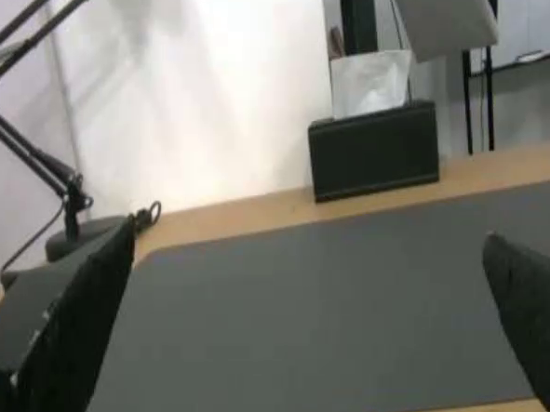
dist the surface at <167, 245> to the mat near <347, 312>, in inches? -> Close to 14.7 inches.
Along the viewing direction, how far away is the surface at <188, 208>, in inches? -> 35.1 inches, roughly.
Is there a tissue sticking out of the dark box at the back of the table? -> Yes, a white tissue is sticking out of the top of the box.
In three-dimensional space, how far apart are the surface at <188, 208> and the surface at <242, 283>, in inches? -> About 17.3 inches apart.
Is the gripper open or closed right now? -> It is open.
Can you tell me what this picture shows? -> A wooden table with a dark grey mat on it, a black tissue box near a white wall, a black lamp-like arm on the left, and two dark gripper fingers at the edges of the view.
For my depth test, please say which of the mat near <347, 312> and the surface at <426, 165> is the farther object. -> The surface at <426, 165> is further.
